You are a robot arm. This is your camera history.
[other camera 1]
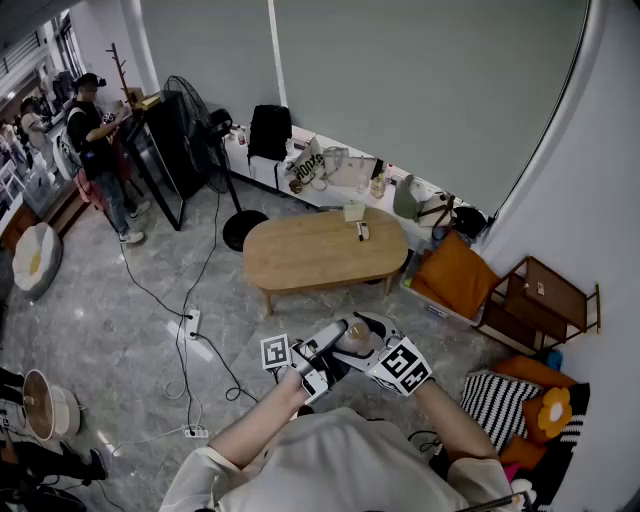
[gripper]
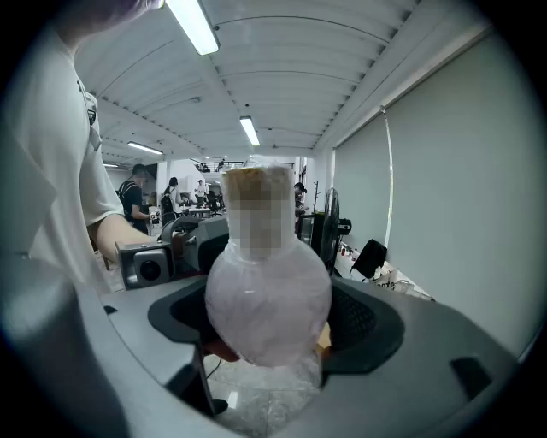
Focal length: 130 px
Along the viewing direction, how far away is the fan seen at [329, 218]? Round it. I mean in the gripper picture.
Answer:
1.3 m
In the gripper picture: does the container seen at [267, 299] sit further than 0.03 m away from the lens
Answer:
Yes
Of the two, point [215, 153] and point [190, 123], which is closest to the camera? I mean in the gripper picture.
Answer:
Point [190, 123]
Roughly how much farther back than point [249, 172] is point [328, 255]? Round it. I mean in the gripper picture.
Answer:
1.3 m
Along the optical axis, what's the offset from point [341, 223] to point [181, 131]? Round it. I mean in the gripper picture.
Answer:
1.4 m
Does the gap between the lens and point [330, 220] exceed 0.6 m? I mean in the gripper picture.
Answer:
Yes
